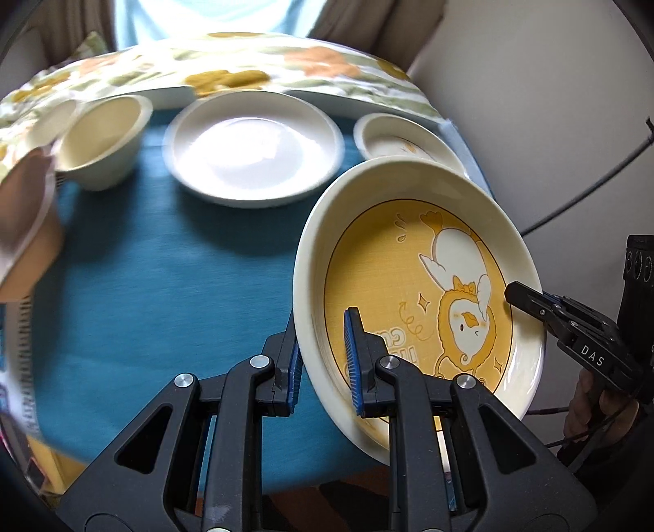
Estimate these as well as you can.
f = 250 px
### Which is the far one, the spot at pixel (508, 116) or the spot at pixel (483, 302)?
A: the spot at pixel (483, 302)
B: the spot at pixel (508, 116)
B

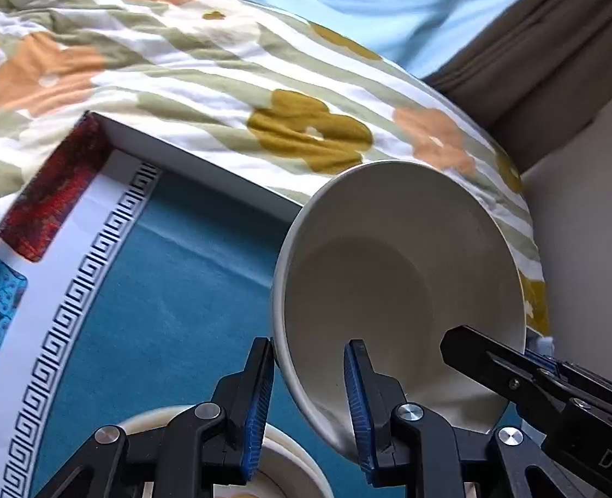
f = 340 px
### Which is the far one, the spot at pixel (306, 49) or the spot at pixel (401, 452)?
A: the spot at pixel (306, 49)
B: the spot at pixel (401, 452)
A

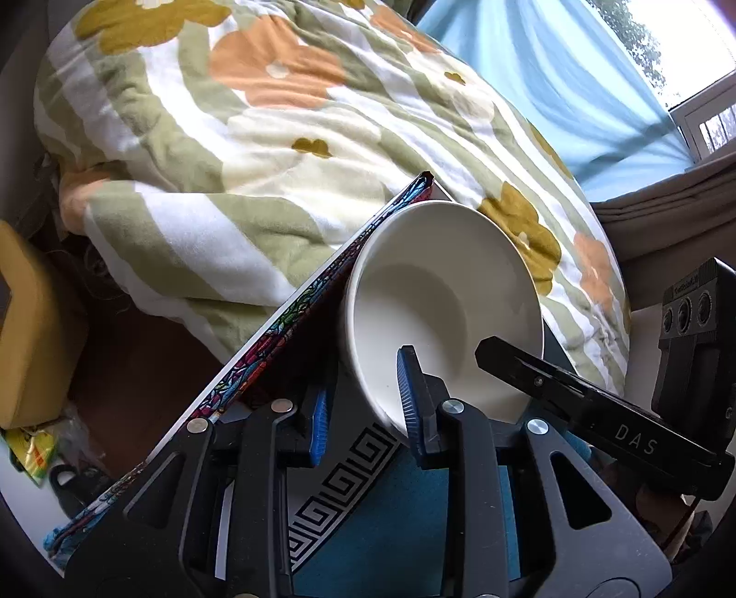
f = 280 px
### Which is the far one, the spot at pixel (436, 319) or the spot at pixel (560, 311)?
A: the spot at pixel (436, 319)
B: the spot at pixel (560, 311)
B

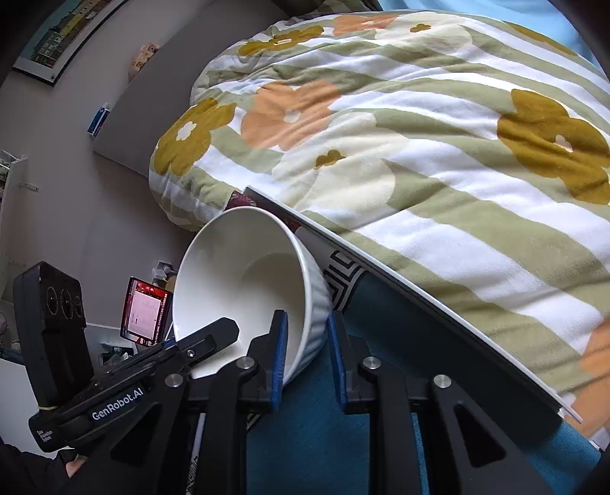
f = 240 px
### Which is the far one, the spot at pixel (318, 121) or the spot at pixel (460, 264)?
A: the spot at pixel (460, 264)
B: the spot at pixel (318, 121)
B

